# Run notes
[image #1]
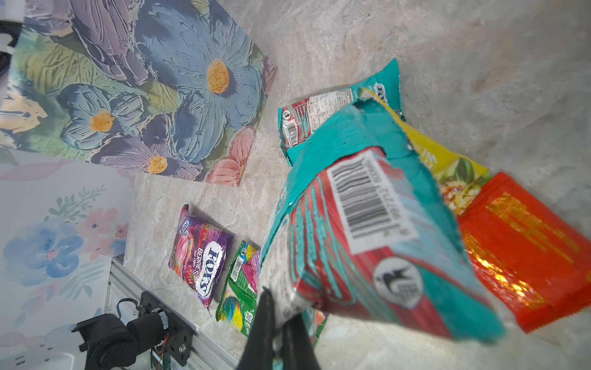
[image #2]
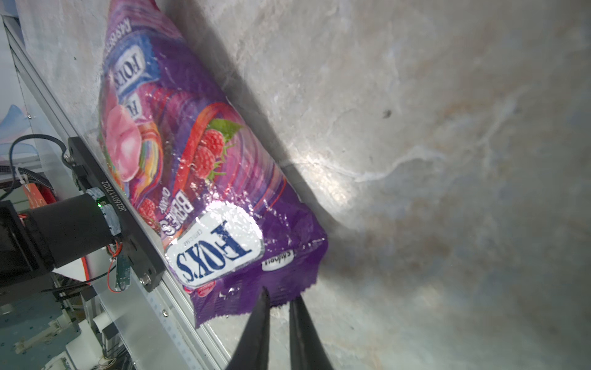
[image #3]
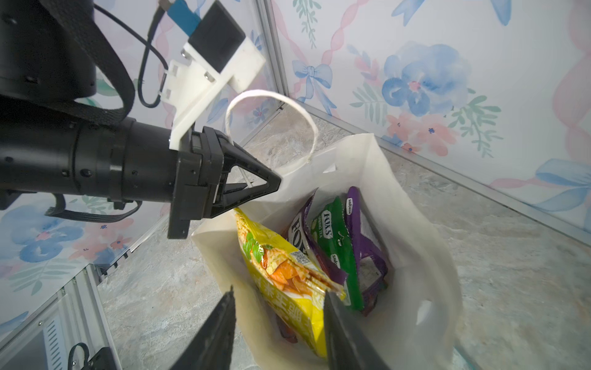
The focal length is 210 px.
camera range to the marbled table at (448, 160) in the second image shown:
6.3 cm
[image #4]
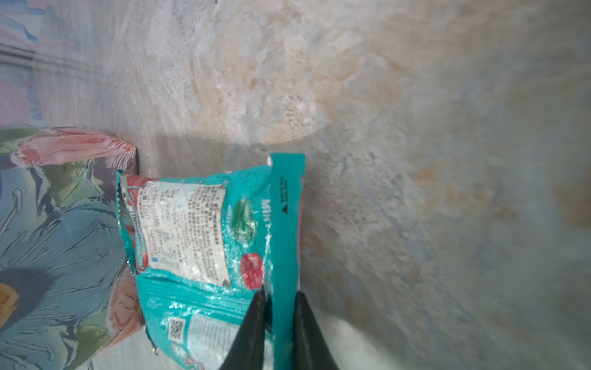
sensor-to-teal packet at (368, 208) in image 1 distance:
7.0 cm
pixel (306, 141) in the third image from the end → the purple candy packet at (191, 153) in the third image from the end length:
5.0 cm
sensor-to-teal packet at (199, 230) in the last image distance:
9.6 cm
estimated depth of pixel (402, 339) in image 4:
7.9 cm
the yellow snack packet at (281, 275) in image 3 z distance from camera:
17.8 cm
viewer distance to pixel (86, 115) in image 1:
17.8 cm
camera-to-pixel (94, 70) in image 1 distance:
16.7 cm
